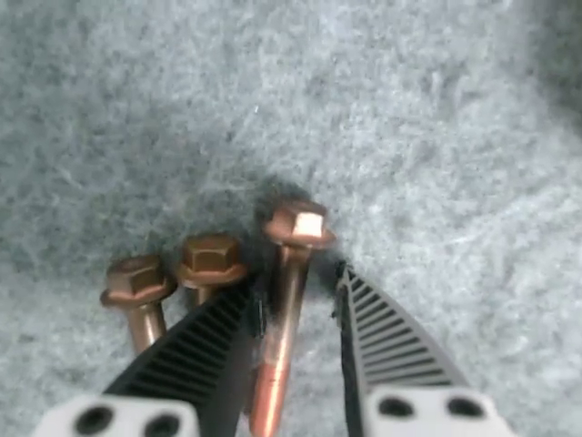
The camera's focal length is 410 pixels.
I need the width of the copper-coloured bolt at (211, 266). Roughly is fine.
18 millimeters
